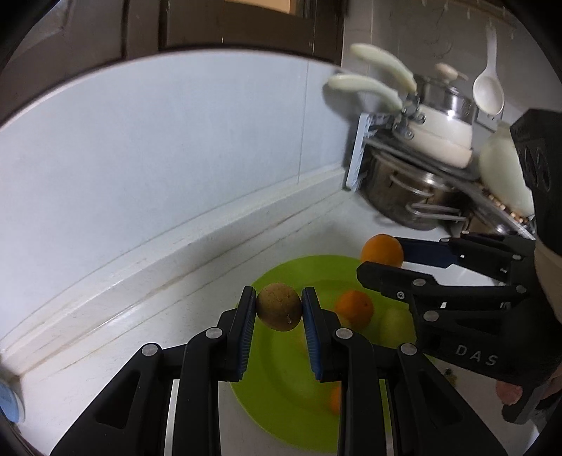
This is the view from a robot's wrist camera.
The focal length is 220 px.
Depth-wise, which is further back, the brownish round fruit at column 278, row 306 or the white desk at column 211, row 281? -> the white desk
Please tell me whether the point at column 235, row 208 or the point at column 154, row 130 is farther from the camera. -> the point at column 235, row 208
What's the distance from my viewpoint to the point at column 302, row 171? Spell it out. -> thirteen inches
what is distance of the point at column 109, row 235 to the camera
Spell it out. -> seven inches
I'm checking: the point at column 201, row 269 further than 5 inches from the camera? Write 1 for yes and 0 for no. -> 1
